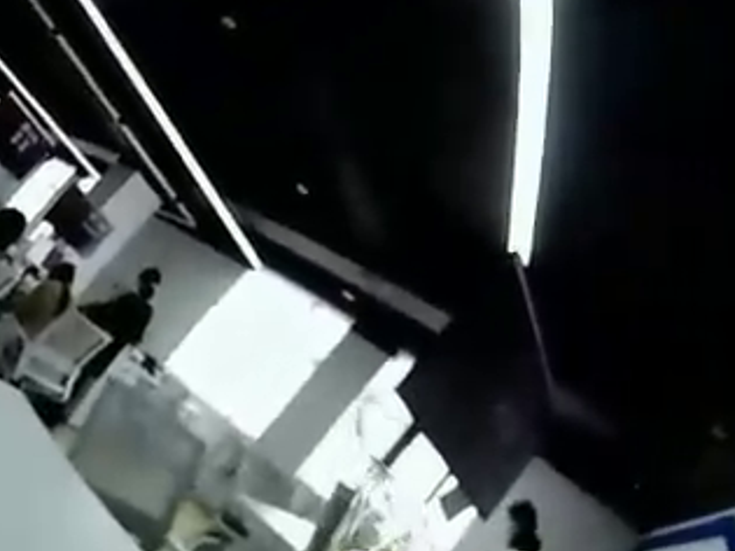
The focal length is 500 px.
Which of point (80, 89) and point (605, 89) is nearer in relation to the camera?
point (605, 89)

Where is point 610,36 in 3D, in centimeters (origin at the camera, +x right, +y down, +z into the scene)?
(87.8, -97.7, 155.8)

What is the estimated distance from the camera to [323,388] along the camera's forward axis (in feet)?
15.66

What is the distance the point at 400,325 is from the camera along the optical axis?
4581 millimetres

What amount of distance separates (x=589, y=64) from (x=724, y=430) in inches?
95.58

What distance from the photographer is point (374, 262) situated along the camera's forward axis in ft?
13.86

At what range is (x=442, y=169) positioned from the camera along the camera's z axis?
9.452 feet

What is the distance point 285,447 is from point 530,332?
3.95m

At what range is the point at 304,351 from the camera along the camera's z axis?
500.5cm

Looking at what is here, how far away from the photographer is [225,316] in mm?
5338

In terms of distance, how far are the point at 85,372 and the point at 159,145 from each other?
293.8cm

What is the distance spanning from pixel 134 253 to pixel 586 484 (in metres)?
5.74

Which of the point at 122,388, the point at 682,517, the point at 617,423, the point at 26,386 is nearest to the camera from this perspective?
the point at 122,388

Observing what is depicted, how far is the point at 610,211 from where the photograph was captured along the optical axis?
220.5 centimetres

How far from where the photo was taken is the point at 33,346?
7.700 ft

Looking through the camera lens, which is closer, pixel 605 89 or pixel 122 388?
pixel 122 388

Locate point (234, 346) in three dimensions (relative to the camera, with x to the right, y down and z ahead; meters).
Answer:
(-1.413, 0.722, 5.106)

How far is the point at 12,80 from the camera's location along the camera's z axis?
15.343 feet

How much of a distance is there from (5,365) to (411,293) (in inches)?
123.49

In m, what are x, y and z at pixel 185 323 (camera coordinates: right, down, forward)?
(-2.029, 0.462, 5.285)

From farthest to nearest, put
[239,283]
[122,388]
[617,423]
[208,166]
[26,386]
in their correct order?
[239,283] > [208,166] > [617,423] > [26,386] > [122,388]

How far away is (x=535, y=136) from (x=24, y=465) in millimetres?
1850

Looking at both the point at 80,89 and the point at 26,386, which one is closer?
the point at 26,386
